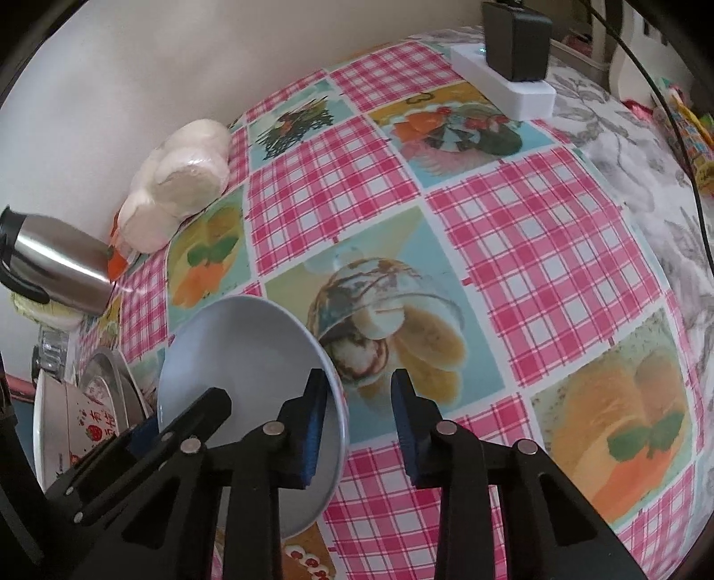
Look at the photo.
Prompt: Which lies at a shorter distance from the camera: the spot at x=416, y=273 or the spot at x=133, y=332?
(1) the spot at x=416, y=273 (2) the spot at x=133, y=332
Response: 1

Prompt: Which lies at a shorter distance from the camera: the spot at x=203, y=325 or the spot at x=184, y=287?
(1) the spot at x=184, y=287 (2) the spot at x=203, y=325
Response: 2

Prompt: Which lies at a shorter distance from the camera: the spot at x=234, y=370 or the spot at x=442, y=101?
(1) the spot at x=442, y=101 (2) the spot at x=234, y=370
Response: 2

Prompt: how far is it the spot at x=203, y=325 to the spot at x=184, y=287
(1) 13 millimeters (2) 118 millimeters (3) 27 millimeters (4) 56 millimeters
Response: 2

Prompt: distance from camera to the spot at x=449, y=216?
(1) 147 millimeters (2) 98 millimeters
Response: 1

Prompt: How long would a straight line from the spot at x=416, y=273 to the spot at x=234, y=370 be?
(1) 238 millimeters (2) 165 millimeters (3) 114 millimeters
Response: 3

Prompt: What's the distance between the spot at x=133, y=332 and the spot at x=449, y=216?
(1) 111 millimeters (2) 64 millimeters (3) 192 millimeters (4) 335 millimeters
Response: 4

